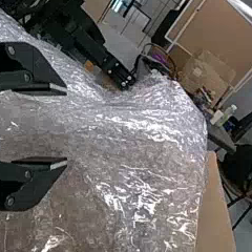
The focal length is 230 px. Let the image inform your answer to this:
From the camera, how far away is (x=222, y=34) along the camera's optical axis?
311.0cm

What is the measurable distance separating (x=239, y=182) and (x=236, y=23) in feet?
7.77

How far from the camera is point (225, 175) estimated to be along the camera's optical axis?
1855 mm

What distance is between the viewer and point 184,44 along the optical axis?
126.13 inches

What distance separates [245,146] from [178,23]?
201.2 centimetres

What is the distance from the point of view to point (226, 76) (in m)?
1.71

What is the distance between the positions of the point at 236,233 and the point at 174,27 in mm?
2673

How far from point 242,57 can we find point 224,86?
6.462ft

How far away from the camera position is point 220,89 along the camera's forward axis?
5.602 ft

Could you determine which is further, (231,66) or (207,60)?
(231,66)

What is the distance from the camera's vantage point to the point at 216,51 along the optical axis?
3228 millimetres

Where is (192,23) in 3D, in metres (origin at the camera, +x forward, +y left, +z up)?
(3.066, -0.930, 1.433)

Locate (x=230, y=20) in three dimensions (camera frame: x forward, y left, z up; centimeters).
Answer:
(301.8, -146.9, 149.6)

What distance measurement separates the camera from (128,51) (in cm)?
308.6

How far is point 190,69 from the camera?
5.594ft
